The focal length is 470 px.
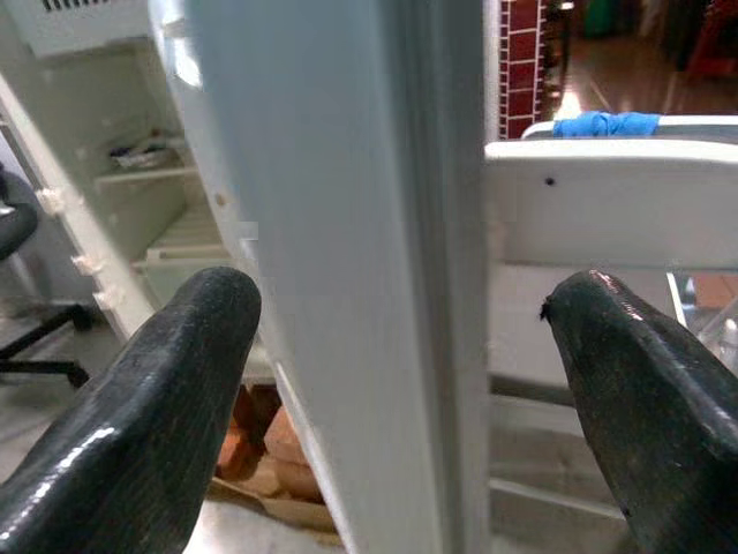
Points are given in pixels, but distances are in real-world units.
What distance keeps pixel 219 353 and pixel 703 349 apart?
7.6 centimetres

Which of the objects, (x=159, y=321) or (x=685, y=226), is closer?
(x=159, y=321)

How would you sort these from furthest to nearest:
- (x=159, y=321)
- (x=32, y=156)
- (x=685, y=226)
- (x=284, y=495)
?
(x=284, y=495)
(x=32, y=156)
(x=685, y=226)
(x=159, y=321)

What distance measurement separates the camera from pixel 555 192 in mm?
394

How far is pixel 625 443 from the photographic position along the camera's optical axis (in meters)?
0.074

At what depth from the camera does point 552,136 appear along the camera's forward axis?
2.335 feet

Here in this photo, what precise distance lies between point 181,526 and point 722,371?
80 mm

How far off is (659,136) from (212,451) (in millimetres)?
735

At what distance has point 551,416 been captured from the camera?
1.873 feet

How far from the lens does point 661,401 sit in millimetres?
65

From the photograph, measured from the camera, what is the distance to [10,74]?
2.201 feet

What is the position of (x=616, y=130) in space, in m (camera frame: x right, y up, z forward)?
(0.349, 0.202, 0.650)

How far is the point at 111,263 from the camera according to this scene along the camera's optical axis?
0.843 m

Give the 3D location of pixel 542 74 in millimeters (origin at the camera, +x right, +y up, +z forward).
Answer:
(311, 357, 825)

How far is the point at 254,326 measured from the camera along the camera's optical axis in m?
0.100

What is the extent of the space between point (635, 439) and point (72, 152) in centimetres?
90.6

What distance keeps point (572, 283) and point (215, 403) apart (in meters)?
0.072

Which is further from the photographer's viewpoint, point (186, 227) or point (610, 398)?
point (186, 227)

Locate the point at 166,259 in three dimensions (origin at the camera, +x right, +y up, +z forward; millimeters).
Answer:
(-381, 28, 874)

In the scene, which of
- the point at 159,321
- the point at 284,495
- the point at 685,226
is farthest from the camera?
the point at 284,495

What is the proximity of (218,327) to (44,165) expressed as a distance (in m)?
0.818

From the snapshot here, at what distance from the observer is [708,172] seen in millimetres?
340
